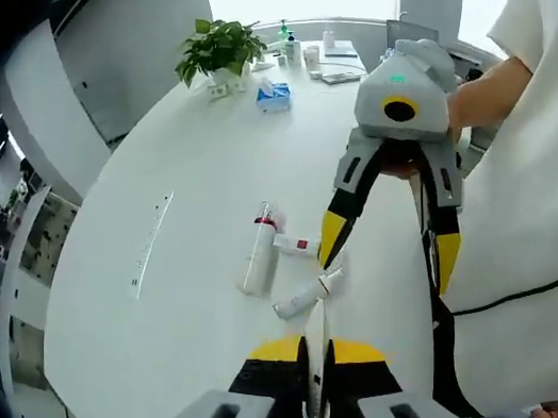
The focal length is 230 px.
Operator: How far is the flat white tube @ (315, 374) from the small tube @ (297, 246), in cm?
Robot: ~28.4 cm
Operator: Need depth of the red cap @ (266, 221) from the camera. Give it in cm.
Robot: 38.9 cm or so.
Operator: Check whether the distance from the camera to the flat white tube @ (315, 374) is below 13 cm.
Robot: Yes.
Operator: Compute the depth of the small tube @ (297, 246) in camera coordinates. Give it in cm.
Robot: Maybe 35.7 cm.
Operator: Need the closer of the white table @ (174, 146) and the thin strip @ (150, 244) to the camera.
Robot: The closer one is the thin strip.
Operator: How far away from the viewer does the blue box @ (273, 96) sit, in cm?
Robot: The depth is 64.9 cm.
